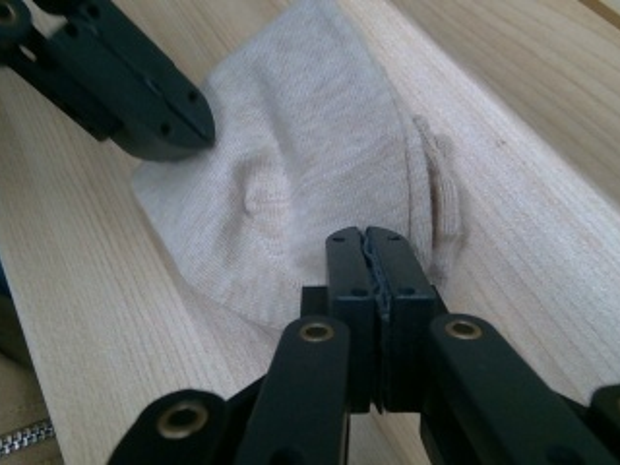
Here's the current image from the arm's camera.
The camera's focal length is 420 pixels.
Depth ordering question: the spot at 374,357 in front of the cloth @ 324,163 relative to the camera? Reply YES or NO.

YES

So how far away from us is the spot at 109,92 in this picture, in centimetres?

Depth: 9.8 centimetres.

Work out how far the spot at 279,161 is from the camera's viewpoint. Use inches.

About 4.5 inches.

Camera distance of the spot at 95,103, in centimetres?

About 10.1 centimetres from the camera.

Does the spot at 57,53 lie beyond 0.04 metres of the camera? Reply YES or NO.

YES

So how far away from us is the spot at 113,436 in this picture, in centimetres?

The spot at 113,436 sits about 12.3 centimetres away.

